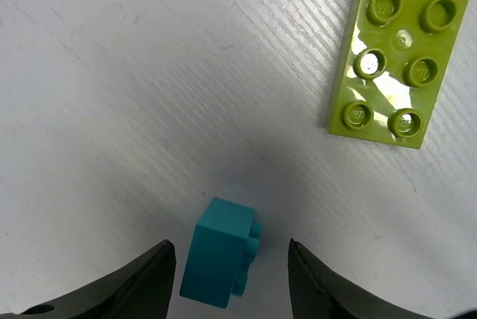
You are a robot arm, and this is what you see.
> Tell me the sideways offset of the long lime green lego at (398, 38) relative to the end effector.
5.3 cm to the right
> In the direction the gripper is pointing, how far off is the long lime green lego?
2.6 cm
